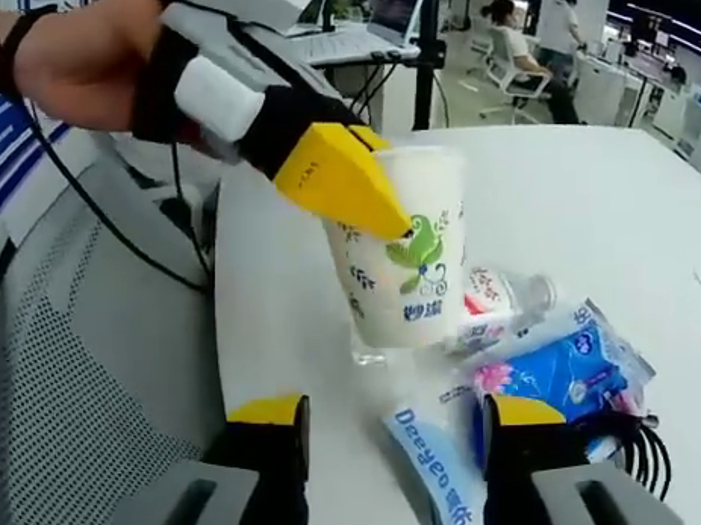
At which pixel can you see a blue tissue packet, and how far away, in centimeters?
(562, 377), 18.3 centimeters

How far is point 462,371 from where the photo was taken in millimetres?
206

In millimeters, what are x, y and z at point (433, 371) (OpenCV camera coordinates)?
(60, 82, 223)

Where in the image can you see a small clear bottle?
(506,297)

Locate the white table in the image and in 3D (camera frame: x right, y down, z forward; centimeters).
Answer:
(645, 218), at (45.1, -6.6, 33.3)

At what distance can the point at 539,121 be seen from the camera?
235.8 cm

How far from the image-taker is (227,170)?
0.452 meters

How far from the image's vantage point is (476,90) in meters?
3.103

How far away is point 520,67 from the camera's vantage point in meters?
1.805

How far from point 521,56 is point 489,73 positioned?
45.7 centimetres

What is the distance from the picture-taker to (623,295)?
24.6 cm

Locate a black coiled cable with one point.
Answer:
(641,453)

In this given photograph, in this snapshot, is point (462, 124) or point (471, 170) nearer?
point (471, 170)

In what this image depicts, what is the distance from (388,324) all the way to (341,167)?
6.6cm

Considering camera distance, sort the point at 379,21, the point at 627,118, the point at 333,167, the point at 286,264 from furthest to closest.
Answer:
the point at 627,118 > the point at 379,21 > the point at 286,264 > the point at 333,167

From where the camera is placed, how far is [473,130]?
1.692 feet

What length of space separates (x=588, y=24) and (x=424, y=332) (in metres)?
4.170

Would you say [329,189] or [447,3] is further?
[447,3]

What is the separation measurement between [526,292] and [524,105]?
8.853ft

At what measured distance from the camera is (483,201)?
1.193 feet

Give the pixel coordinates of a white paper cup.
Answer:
(403, 271)

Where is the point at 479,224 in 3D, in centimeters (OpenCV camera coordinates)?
(14.2, -4.2, 33.4)

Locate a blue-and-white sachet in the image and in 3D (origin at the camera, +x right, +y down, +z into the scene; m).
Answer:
(436, 472), at (0.047, 0.125, 0.154)
